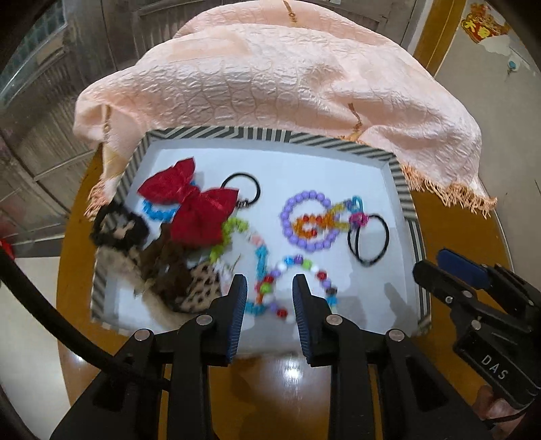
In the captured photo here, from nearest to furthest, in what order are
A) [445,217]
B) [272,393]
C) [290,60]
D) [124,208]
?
[272,393] → [124,208] → [290,60] → [445,217]

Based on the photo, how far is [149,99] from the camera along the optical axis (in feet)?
0.64

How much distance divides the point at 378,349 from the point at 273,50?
320mm

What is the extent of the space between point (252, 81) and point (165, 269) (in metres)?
0.21

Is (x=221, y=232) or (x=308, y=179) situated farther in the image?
(x=308, y=179)

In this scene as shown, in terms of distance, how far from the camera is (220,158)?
0.24 m

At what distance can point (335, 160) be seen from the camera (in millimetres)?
257

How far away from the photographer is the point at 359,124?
0.890ft

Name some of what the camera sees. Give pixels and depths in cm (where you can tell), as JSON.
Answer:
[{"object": "purple bead bracelet", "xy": [286, 216]}, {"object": "striped-rim tray", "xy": [402, 182], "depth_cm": 22.0}, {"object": "peach fringed cloth", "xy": [287, 84], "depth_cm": 19.8}, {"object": "red bow", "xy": [192, 206], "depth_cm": 18.0}, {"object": "multicolour bead string", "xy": [287, 287]}]

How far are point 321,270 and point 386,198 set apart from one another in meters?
0.14

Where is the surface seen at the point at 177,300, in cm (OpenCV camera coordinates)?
(-8.3, 6.4, 16.2)

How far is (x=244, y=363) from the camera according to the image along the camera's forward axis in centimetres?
15.7

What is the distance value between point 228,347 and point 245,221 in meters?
0.15

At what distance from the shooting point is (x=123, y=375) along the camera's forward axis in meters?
0.04

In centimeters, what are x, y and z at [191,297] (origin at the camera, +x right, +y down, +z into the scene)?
(-7.1, 6.3, 17.0)

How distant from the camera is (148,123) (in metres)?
0.22

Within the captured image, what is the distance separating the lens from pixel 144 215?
0.20 m

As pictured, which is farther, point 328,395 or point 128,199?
point 128,199
